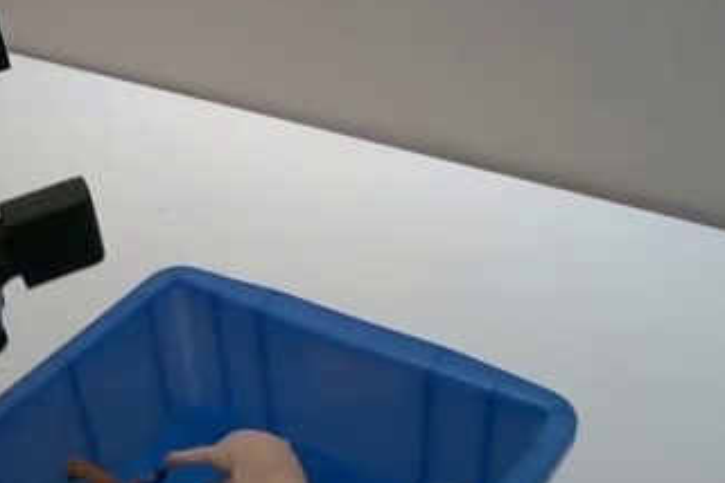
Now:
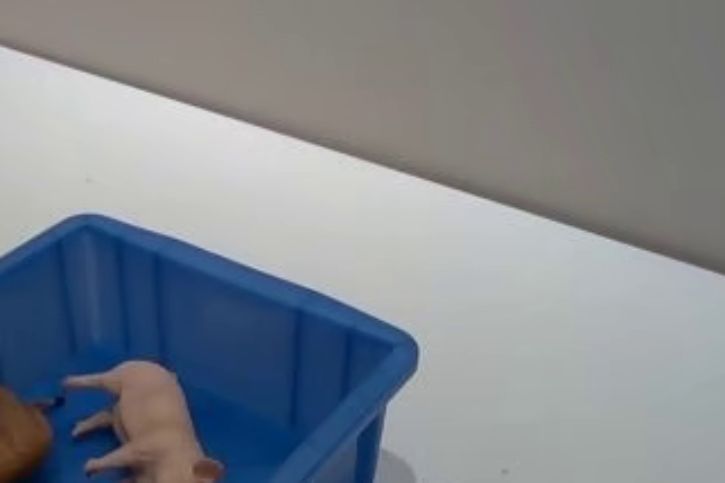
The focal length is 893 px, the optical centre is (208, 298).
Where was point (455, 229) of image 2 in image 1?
[575, 238]
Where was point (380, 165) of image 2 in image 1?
[481, 169]
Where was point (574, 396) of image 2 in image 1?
out of view
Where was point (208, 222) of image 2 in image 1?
[301, 249]
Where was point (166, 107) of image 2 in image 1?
[239, 119]
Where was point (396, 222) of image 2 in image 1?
[508, 234]
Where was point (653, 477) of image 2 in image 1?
out of view
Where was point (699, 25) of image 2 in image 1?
out of view
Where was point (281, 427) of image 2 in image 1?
out of view
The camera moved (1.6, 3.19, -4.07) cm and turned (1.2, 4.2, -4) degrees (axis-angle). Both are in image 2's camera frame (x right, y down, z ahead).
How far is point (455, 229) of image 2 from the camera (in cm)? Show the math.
Match in image 1: (575, 238)
Lens distortion: small
With the camera's turn undone = (575, 238) rotated by (-1.2, -4.2, 4) degrees = (503, 281)
Shift in y = 281 - 229 = 52 px
Pixels from centre = 281 - 298 = -17 px
Depth = (focal length * move down - pixels from centre * move ahead) / shift = (893 * 3.19 - (-17) * (-4.07)) / 52 = (2848.67 - 69.19) / 52 = 2779.48 / 52 = 53.5 cm
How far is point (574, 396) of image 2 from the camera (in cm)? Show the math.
Match in image 1: out of view, so can't triangulate
Estimated depth: about 41.4 cm
